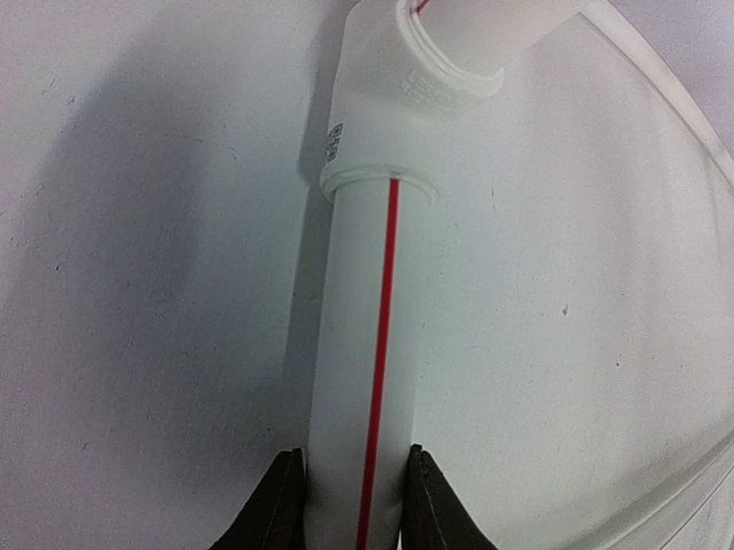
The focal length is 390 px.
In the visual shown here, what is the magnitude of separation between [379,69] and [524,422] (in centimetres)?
13.6

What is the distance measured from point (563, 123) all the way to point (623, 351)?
0.424 ft

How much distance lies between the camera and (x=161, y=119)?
0.10 meters

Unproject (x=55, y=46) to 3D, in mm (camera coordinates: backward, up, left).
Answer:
(-83, 70, 95)

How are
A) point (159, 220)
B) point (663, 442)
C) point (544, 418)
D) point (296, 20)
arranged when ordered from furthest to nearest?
point (663, 442), point (544, 418), point (296, 20), point (159, 220)

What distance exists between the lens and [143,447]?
8.3 cm

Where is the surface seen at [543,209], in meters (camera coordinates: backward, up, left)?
(-0.159, 0.026, -0.083)

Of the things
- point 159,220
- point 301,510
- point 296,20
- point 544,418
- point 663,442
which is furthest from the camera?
point 663,442

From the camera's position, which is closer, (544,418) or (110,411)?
(110,411)

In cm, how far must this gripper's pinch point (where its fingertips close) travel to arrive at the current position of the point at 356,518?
2.2

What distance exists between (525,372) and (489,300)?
0.04 meters

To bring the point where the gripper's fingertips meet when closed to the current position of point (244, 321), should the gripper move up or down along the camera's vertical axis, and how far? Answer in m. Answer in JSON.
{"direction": "up", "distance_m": 0.038}

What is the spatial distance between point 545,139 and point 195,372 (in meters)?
0.18

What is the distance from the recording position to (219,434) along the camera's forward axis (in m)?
0.09

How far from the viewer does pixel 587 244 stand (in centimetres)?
17.3

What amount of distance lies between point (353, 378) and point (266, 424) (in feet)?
0.12

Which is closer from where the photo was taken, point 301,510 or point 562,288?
point 301,510

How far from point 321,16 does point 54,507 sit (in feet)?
0.59

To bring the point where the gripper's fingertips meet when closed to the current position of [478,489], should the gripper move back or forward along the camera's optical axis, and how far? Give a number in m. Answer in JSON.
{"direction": "forward", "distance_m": 0.030}

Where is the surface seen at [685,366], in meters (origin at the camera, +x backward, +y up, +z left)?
(-0.226, -0.077, -0.258)

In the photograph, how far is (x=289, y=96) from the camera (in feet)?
0.38

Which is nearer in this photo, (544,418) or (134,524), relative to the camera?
(134,524)

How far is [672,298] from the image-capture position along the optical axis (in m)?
0.22

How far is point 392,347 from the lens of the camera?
0.266 ft

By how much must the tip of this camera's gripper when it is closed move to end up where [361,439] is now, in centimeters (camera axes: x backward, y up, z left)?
(1.7, 1.6, -0.1)

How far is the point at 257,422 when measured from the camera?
0.10 metres

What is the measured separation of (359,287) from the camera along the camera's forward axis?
8.4 cm
